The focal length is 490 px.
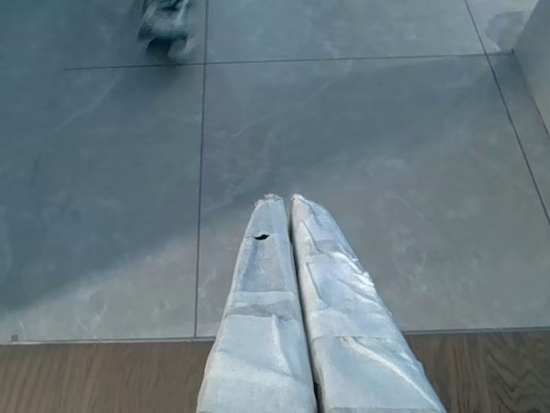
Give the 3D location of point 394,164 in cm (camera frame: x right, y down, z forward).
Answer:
(21.9, -7.7, 93.6)

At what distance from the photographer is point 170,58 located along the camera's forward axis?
1.08 metres

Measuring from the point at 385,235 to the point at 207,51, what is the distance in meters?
0.57

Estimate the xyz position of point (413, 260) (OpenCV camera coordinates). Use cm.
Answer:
(22.8, 9.0, 82.7)

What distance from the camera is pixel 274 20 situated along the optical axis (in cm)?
116.1

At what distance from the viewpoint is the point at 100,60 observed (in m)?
1.08

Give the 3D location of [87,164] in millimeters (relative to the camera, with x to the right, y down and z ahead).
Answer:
(-355, -78, 915)

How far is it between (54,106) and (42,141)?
0.10 m

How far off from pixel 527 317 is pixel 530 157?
1.080 ft

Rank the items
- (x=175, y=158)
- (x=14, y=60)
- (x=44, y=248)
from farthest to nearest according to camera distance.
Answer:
(x=14, y=60) → (x=175, y=158) → (x=44, y=248)

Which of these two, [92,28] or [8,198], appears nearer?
[8,198]

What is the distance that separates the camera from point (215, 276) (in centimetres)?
79.5

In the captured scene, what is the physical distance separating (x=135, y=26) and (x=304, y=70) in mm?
412

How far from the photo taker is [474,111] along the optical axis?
3.334 feet

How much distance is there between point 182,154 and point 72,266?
0.29 metres

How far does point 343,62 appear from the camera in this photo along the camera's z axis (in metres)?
1.08

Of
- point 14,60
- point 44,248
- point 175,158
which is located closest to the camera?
point 44,248

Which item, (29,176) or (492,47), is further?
(492,47)

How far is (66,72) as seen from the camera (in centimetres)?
105.3

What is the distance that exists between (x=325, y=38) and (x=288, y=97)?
199 millimetres

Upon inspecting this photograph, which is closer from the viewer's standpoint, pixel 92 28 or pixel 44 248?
pixel 44 248

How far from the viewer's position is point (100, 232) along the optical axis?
2.734 feet

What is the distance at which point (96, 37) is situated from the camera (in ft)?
3.67
